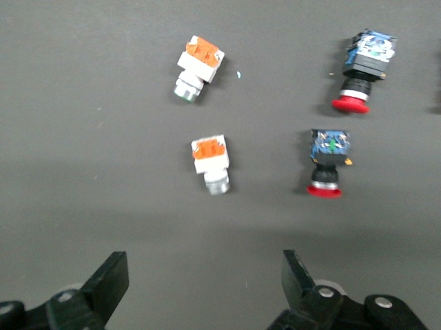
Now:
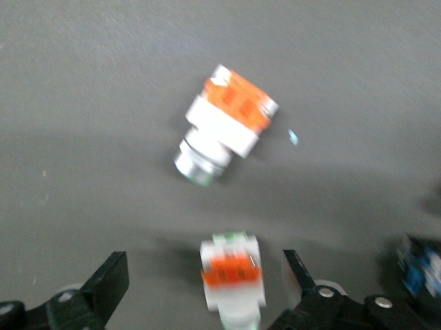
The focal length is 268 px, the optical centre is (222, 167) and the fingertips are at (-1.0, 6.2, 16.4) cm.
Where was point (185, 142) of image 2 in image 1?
[179, 79]
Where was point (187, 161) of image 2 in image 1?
[180, 90]
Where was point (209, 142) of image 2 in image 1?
[191, 76]
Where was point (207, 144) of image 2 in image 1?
[190, 77]
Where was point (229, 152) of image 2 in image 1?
[202, 81]
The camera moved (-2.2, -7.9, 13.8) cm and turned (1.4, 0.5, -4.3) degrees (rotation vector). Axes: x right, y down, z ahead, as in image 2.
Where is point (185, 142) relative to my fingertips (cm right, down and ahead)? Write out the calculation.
Same point in image 1: (179, 79)
Lens distortion: small
With the camera's turn undone = (179, 79) rotated by (-1.4, -0.5, 4.3) degrees = (183, 83)
Parallax in y = 83 - 142 = -59 px
Pixels from centre = 83 - 167 = -84 px
Depth = (focal length * move down - pixels from centre * move ahead) / parallax = (268 * (-7.9) - (-84) * 13.8) / (-59) = (-2117.2 - (-1159.2)) / (-59) = -958 / (-59) = 16.2 cm
Right of the camera = (x - centre x) * depth / focal length = (185 - 222) * 16.2 / 268 = -2.2 cm
Down from the camera = (y - centre y) * depth / focal length = (142 - 167) * 16.2 / 268 = -1.5 cm
From the fingertips = (right, down, depth) - fingertips = (-2.2, -1.5, 16.2) - (-1.0, 6.2, 16.4) = (-1.2, -7.7, -0.2) cm
Would the fingertips close on that exact spot? no
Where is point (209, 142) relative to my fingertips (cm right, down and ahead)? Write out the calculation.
Same point in image 1: (191, 76)
Lens distortion: small
With the camera's turn undone = (191, 76) rotated by (-1.4, -0.5, 4.3) degrees = (196, 81)
Parallax in y = 81 - 142 = -61 px
Pixels from centre = 81 - 167 = -86 px
Depth = (focal length * move down - pixels from centre * move ahead) / parallax = (268 * (-7.9) - (-86) * 13.8) / (-61) = (-2117.2 - (-1186.8)) / (-61) = -930.4 / (-61) = 15.3 cm
Right of the camera = (x - centre x) * depth / focal length = (209 - 222) * 15.3 / 268 = -0.7 cm
Down from the camera = (y - centre y) * depth / focal length = (142 - 167) * 15.3 / 268 = -1.4 cm
From the fingertips = (right, down, depth) - fingertips = (-0.7, -1.4, 15.3) - (-1.0, 6.2, 16.4) = (0.3, -7.6, -1.1) cm
Would the fingertips close on that exact spot? no
